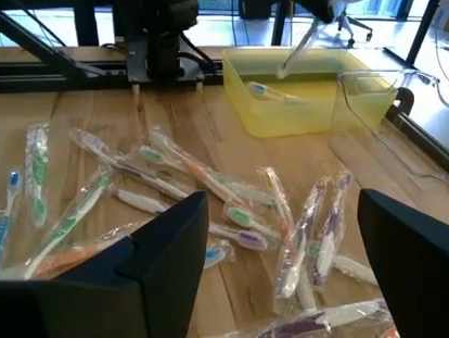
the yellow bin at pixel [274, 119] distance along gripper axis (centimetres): 38.8
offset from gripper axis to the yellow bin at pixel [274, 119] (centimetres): right 1.4, down 9.1
